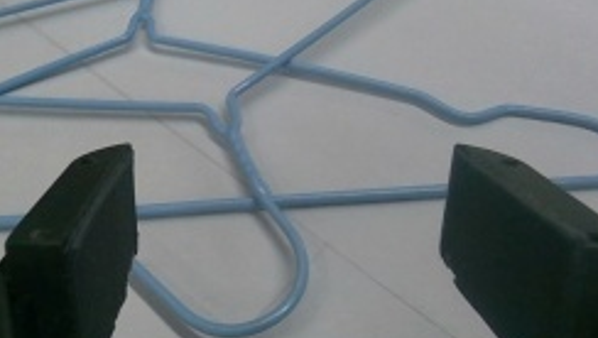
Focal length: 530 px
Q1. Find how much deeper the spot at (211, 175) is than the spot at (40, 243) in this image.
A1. 14.2 cm

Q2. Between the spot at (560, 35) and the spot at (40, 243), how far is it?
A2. 26.3 cm

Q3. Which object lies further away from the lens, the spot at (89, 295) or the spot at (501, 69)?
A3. The spot at (501, 69)

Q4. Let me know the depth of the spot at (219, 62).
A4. 24.7 cm

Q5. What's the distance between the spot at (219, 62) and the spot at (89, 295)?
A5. 18.6 cm

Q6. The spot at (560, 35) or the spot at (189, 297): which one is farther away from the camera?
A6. The spot at (560, 35)

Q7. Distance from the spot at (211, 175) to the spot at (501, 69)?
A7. 14.0 cm

